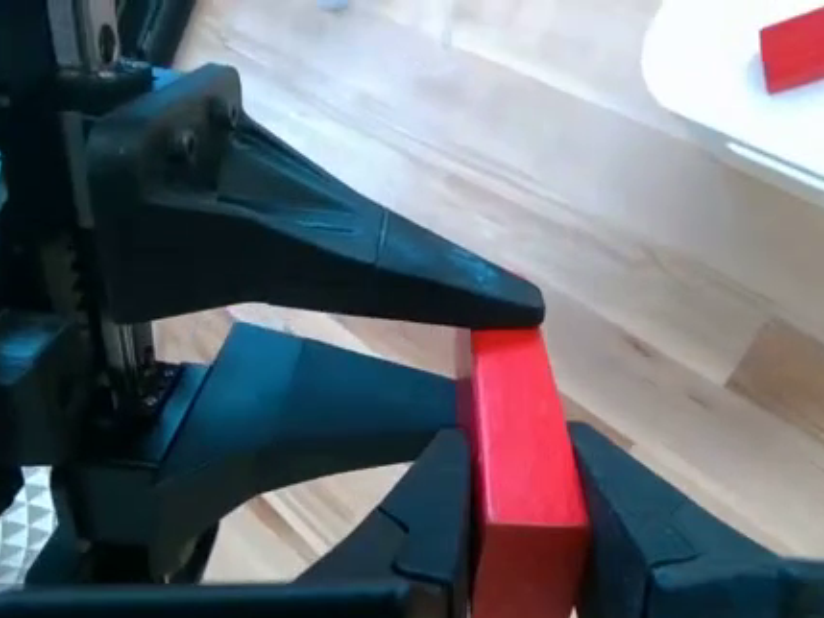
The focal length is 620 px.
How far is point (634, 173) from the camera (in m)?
0.298
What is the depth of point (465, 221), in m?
0.341
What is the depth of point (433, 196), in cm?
35.2
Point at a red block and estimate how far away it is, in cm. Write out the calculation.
Location: (531, 517)
Edge pixels: (478, 484), (579, 479)
Apparent size = √((579 - 478)² + (484 - 479)²) = 101 px
True size ≈ 1.4 cm
Depth = focal length · true size / apparent size = 620 · 1.4 / 101 = 8.6 cm
